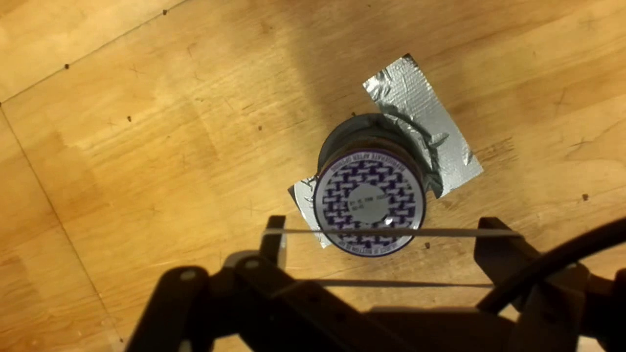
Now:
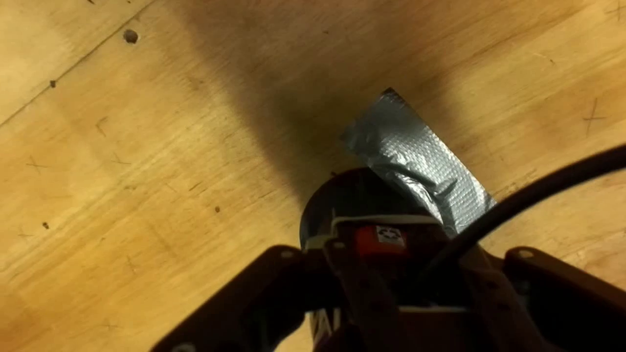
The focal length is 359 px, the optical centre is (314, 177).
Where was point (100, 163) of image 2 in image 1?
[182, 76]
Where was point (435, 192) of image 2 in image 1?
[430, 142]
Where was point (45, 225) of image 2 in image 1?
[128, 118]
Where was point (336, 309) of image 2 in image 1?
on the gripper
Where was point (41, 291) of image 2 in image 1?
[110, 171]
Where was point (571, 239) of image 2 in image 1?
[534, 202]
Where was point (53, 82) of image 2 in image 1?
[165, 11]
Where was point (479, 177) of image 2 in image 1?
[466, 135]
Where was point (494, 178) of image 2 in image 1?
[477, 138]
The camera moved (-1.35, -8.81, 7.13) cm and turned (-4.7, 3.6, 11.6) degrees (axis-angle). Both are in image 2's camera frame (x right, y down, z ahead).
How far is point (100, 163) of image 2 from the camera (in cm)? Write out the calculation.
Same point in image 1: (182, 76)
Lens distortion: small
With the camera's turn undone = (182, 76) rotated by (4.7, -3.6, -11.6) degrees = (130, 73)
Shift in y = 73 − 163 = -90 px
Pixels from centre = 73 − 177 = -104 px
Depth = (focal length × move down − pixels from centre × move ahead) / shift = (359 × (-8.81) − (-104) × 7.13) / (-90) = (-3162.79 − (-741.52)) / (-90) = -2421.27 / (-90) = 26.9 cm
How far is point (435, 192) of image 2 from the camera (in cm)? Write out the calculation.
Same point in image 1: (430, 142)
Lens distortion: small
With the camera's turn undone = (430, 142) rotated by (4.7, -3.6, -11.6) degrees = (395, 93)
Shift in y = 93 − 192 = -99 px
Pixels from centre = 93 − 177 = -84 px
Depth = (focal length × move down − pixels from centre × move ahead) / shift = (359 × (-8.81) − (-84) × 7.13) / (-99) = (-3162.79 − (-598.92)) / (-99) = -2563.87 / (-99) = 25.9 cm
